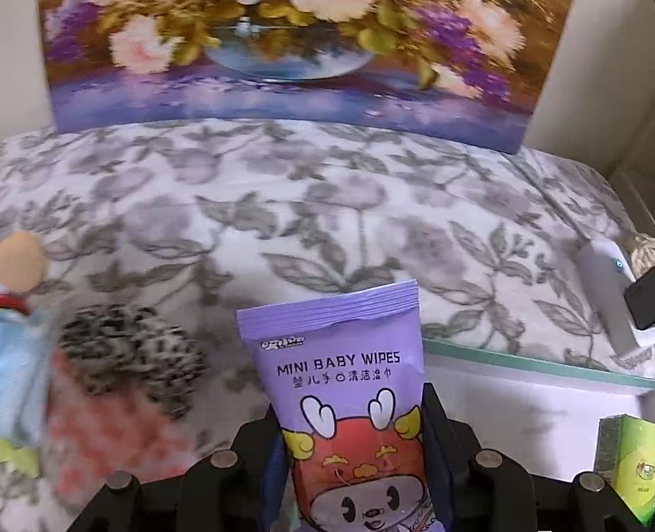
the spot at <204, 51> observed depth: 30 cm
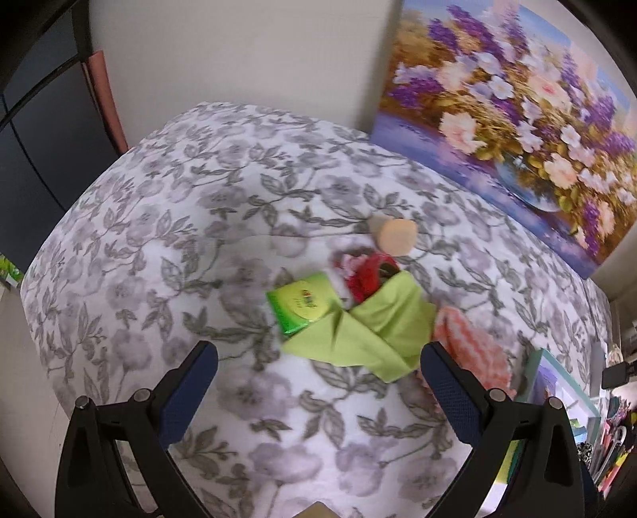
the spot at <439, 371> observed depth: 9 cm
